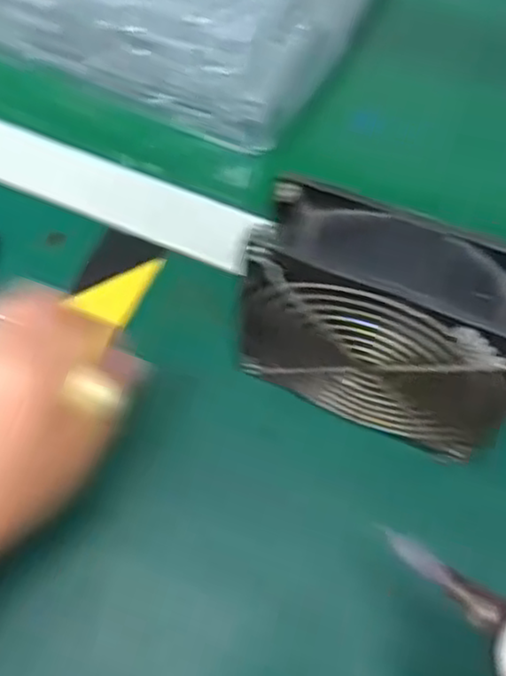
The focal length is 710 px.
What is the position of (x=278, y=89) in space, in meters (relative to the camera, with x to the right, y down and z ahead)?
(0.016, -0.156, 0.433)

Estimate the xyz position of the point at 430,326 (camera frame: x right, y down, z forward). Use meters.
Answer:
(0.065, -0.005, 0.269)

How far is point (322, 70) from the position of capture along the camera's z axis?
0.46 meters

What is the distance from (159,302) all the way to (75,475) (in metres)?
0.12

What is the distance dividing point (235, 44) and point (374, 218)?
0.18 meters

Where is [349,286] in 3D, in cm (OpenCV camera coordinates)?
(3.6, -2.0, 26.9)

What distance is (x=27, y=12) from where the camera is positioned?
423 mm

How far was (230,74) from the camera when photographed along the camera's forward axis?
40.9 centimetres

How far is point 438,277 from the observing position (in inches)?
10.41

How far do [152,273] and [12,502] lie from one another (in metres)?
0.15

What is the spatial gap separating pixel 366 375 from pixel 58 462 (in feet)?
0.45

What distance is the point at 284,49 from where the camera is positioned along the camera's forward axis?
427mm

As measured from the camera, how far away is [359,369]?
31.4 cm

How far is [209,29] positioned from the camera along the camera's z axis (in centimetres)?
38.8

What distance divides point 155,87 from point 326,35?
11.6 centimetres

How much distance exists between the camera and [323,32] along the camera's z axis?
0.45m

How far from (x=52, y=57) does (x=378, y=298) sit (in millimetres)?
305

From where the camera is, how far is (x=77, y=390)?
0.967 feet
